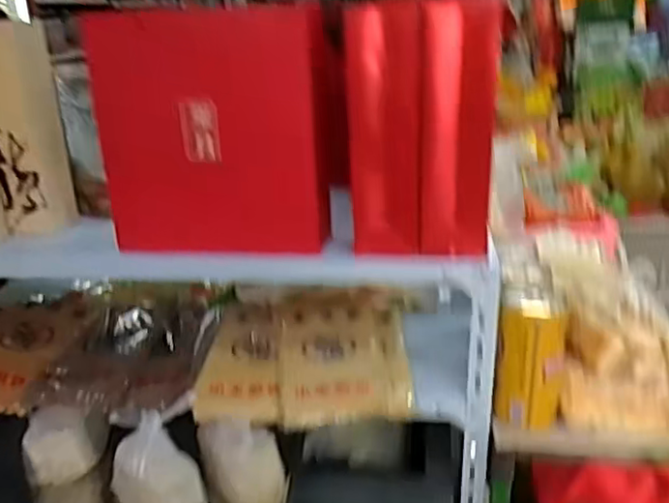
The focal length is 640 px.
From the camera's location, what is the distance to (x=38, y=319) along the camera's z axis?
1.111 m

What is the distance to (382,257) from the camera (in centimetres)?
84.8

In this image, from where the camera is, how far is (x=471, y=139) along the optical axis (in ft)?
2.554

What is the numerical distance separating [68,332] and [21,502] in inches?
10.58

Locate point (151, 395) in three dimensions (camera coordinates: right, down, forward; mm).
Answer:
(-260, 204, 913)

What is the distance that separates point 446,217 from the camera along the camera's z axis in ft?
2.674

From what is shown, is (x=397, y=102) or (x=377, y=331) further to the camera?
(x=377, y=331)

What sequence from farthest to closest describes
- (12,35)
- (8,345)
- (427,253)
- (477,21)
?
(8,345), (12,35), (427,253), (477,21)

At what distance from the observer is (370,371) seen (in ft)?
2.935

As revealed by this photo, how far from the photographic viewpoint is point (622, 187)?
8.295 feet

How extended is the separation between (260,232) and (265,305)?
0.233 metres

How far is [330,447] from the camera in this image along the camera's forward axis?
4.415ft

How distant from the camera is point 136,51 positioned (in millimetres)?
831

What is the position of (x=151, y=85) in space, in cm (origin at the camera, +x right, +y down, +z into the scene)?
(-24.3, -22.0, 85.6)

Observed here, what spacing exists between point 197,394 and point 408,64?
520mm

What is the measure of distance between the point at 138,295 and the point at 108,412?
0.348 metres

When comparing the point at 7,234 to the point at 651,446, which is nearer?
the point at 651,446

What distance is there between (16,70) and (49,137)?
0.357ft

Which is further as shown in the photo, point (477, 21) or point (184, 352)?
point (184, 352)

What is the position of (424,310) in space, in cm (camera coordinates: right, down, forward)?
(15.9, 10.3, 113.2)

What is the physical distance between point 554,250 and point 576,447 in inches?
18.38

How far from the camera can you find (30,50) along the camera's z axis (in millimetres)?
962

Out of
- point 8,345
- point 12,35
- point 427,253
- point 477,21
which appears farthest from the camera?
point 8,345
